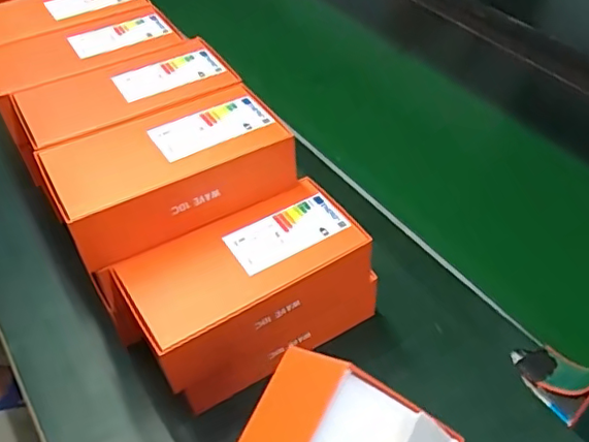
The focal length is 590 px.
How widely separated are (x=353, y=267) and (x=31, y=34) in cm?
43.9

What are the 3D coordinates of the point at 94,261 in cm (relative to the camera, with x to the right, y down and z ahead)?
(-15.5, 3.2, 46.4)

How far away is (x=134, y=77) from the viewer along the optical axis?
1.865ft

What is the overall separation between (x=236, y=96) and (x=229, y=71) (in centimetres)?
3.6

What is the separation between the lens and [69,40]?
2.052 ft

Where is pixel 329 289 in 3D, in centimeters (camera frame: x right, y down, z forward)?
(2.9, 5.6, 48.1)

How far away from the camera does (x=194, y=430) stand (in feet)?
1.647

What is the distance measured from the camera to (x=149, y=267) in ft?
1.608

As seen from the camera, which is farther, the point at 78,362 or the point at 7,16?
the point at 7,16

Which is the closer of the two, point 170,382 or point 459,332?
point 170,382

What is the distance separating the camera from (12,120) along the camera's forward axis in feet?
1.865

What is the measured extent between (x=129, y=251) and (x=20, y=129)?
205 millimetres

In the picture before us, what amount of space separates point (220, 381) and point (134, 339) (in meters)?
0.116

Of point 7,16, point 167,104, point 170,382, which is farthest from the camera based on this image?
point 7,16

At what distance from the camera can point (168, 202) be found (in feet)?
1.525

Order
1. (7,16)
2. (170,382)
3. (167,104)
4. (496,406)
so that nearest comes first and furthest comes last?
(170,382), (496,406), (167,104), (7,16)

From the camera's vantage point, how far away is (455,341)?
52.7cm

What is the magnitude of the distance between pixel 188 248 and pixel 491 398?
28.9 centimetres

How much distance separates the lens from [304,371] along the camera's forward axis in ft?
0.959

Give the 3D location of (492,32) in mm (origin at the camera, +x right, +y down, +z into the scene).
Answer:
(340, -323, 992)

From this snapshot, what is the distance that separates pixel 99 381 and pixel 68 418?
3.7 centimetres

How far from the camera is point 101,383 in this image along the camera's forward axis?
51.9 centimetres

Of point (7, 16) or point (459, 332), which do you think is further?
point (7, 16)
